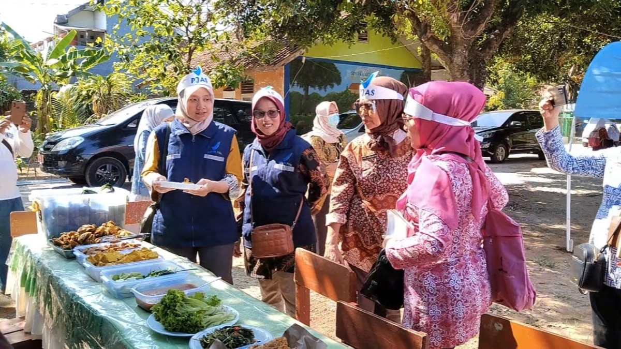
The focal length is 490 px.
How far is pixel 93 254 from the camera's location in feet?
8.38

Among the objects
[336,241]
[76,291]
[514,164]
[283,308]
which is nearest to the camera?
[76,291]

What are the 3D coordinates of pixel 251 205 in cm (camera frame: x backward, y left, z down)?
(-300, 36, 19)

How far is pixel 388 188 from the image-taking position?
8.31ft

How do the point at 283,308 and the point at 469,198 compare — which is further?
the point at 283,308

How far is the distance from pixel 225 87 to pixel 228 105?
1.27 m

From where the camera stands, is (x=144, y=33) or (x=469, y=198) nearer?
(x=469, y=198)

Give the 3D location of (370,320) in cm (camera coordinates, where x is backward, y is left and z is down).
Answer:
(-179, -22, 54)

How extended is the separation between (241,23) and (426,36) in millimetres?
3348

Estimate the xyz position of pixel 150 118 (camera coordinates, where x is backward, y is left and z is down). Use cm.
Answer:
(-441, 144, -50)

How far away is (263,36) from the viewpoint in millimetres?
9508

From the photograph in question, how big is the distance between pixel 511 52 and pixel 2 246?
10645mm

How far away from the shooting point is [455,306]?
179 cm

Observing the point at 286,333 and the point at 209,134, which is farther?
the point at 209,134

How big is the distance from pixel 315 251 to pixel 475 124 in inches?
509

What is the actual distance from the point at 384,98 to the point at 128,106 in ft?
27.6

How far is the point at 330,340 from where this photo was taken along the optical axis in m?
1.74

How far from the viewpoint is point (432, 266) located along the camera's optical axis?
1798 mm

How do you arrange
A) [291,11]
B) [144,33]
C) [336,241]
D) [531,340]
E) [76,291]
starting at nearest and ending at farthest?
[531,340]
[76,291]
[336,241]
[291,11]
[144,33]

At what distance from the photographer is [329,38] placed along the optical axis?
8.77 meters

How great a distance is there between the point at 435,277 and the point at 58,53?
45.0ft

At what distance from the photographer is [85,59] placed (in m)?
14.6

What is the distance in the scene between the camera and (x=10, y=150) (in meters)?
3.90
